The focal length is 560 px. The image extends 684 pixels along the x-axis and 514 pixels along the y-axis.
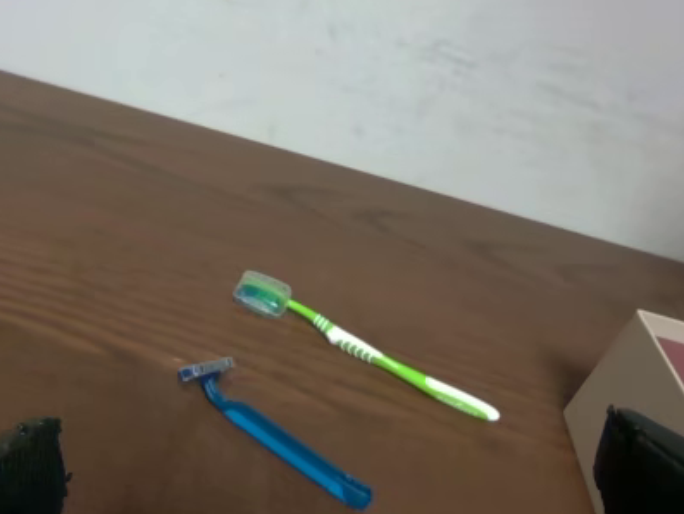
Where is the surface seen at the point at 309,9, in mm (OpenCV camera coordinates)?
(-32, -237, 529)

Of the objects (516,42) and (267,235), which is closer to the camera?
(267,235)

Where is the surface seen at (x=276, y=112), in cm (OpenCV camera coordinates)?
(-7.0, -15.2, 58.6)

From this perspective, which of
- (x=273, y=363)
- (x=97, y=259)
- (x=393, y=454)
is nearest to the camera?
(x=393, y=454)

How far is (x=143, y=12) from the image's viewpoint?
1.754 ft

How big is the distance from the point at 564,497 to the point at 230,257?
0.267 metres

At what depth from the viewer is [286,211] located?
0.499 m

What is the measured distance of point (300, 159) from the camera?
0.598 metres

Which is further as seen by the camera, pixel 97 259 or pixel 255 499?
pixel 97 259

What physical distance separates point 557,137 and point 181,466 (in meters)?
0.496

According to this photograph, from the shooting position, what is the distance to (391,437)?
0.323 meters

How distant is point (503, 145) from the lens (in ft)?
1.962

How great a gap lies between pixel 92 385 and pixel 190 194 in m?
0.222

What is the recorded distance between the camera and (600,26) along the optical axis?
0.530 metres

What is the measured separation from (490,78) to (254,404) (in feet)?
1.342

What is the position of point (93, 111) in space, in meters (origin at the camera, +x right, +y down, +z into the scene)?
(-0.252, -0.147, 0.552)

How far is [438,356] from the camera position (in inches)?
15.59

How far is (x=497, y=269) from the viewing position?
52.5cm

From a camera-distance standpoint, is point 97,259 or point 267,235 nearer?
point 97,259

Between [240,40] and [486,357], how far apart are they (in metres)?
0.379

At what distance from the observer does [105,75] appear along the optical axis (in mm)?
568

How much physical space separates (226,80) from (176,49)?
0.188 ft

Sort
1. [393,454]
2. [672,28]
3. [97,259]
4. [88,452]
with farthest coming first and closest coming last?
[672,28], [97,259], [393,454], [88,452]
